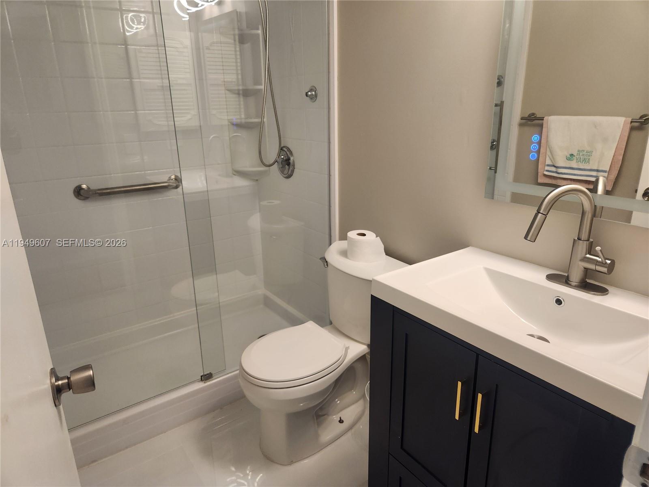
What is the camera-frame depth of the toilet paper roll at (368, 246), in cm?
179.5
